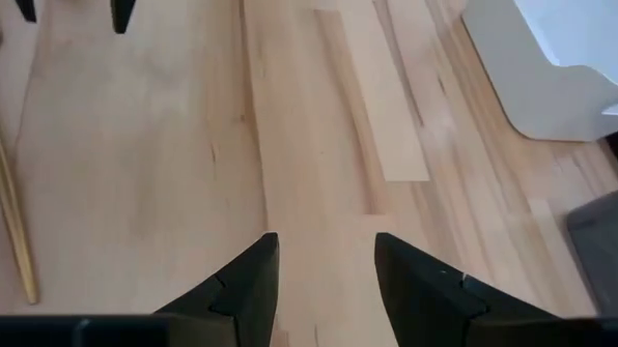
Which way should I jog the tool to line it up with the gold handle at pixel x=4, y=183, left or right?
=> I'm going with left.
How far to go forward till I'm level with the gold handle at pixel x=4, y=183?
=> Approx. 66 mm.
